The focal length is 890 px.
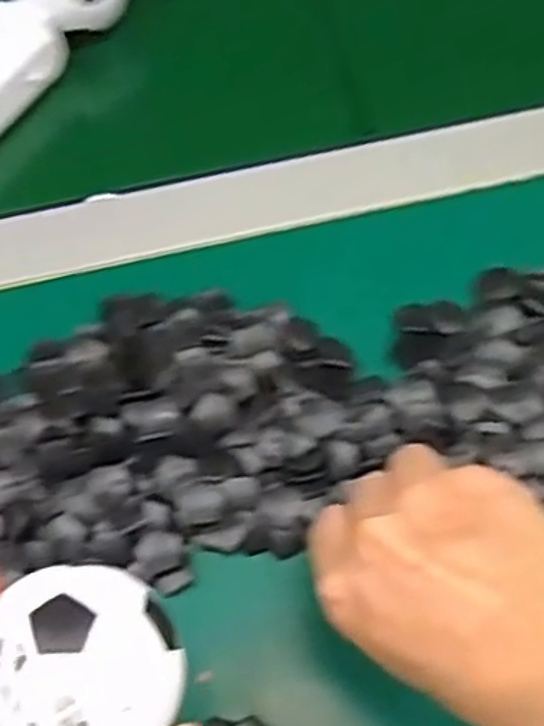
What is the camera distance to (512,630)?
0.854ft

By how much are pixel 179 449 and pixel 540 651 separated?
0.576 feet

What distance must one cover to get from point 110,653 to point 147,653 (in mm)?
12

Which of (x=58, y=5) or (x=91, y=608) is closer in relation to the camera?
(x=91, y=608)

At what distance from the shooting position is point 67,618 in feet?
0.777

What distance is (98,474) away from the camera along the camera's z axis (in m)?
0.368

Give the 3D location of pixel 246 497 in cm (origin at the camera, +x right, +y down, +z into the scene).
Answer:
(-1.1, 5.8, 37.2)

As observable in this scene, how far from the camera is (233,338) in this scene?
399mm

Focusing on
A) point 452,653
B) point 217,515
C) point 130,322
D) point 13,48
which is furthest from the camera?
point 13,48

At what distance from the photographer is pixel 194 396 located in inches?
15.07

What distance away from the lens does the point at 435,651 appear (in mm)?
268

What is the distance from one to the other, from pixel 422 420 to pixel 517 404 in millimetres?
41

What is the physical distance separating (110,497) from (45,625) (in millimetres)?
130

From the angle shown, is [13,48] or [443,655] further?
[13,48]

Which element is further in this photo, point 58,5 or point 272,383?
point 58,5

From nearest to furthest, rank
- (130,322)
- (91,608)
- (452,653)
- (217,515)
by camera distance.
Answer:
(91,608) < (452,653) < (217,515) < (130,322)

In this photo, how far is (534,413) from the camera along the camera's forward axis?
38.8 cm

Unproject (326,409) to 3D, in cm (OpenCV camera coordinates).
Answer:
(2.3, 2.1, 38.8)

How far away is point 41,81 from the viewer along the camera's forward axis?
1.563 ft

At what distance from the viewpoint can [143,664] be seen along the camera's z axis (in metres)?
0.239

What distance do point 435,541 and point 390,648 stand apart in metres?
0.037

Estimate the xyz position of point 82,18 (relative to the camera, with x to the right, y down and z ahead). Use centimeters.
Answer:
(-10.0, -17.9, 48.4)
